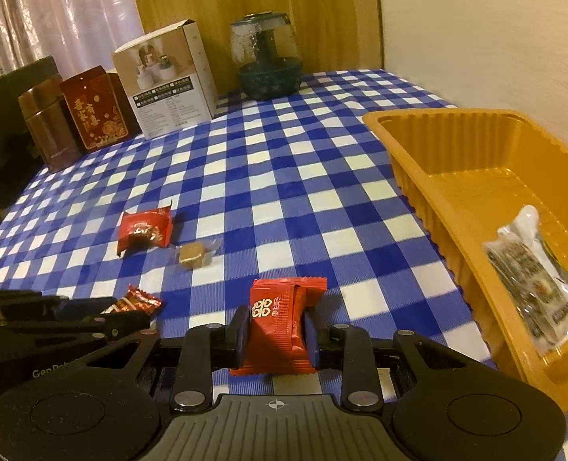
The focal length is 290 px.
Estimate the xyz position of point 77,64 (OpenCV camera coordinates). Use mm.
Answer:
(-1031, -857, 1047)

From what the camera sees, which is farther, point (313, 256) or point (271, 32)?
point (271, 32)

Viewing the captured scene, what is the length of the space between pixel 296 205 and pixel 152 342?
8.45 inches

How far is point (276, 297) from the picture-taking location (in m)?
0.142

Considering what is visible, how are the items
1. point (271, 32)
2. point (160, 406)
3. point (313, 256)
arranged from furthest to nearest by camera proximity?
1. point (271, 32)
2. point (313, 256)
3. point (160, 406)

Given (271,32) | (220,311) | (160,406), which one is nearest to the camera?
(160,406)

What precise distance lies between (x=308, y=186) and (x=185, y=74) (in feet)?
1.016

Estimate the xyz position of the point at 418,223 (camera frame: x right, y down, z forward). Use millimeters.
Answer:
(115, -6, 235)

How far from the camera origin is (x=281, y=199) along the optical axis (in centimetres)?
28.7

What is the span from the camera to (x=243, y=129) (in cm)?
42.8

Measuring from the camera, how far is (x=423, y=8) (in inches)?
14.98

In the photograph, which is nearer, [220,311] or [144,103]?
[220,311]

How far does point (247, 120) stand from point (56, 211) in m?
0.342

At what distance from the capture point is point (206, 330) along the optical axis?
88 millimetres

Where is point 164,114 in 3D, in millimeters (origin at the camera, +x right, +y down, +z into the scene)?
(-209, -208, 464)

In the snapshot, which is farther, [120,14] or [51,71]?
[120,14]

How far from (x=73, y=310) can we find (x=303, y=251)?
18.3 centimetres

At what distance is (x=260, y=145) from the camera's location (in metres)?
0.382

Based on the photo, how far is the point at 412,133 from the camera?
25.8cm

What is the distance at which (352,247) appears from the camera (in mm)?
229

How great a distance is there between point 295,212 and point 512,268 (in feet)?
0.617

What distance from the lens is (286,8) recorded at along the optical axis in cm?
49.0

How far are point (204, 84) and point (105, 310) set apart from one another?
1.371 ft
